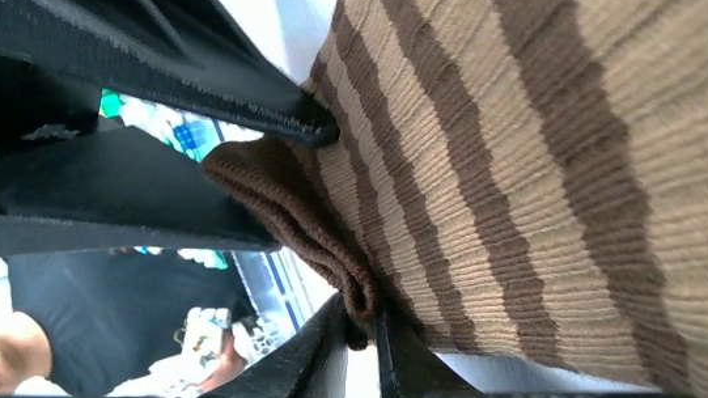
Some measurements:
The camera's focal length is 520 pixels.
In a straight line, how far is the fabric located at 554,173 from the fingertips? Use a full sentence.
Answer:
The Euclidean distance from the gripper fingertips to the fabric located at 554,173 is 9.0 centimeters.
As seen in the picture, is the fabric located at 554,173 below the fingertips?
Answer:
No.
